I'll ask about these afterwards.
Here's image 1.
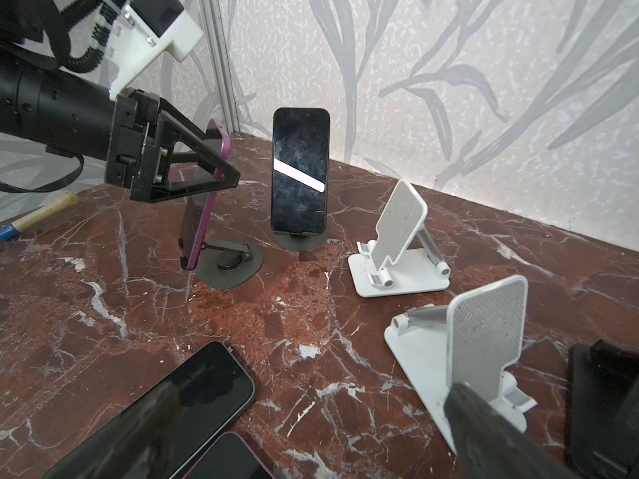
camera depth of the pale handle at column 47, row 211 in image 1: 41.5 centimetres
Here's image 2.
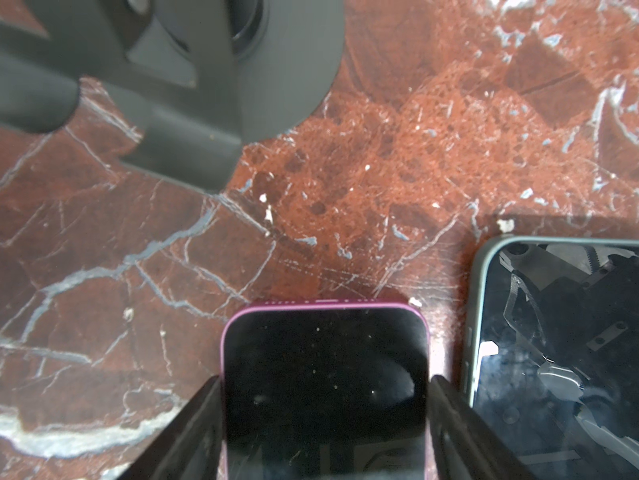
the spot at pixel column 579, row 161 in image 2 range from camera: 9.4 centimetres
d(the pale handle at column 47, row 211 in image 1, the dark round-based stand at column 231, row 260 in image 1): 33.3 centimetres
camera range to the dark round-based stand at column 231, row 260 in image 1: 35.0 centimetres
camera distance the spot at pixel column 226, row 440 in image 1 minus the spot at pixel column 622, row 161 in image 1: -17.1 centimetres
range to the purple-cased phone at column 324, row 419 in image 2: 8.9 centimetres
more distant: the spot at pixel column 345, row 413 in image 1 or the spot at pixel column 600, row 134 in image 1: the spot at pixel column 600, row 134 in image 1
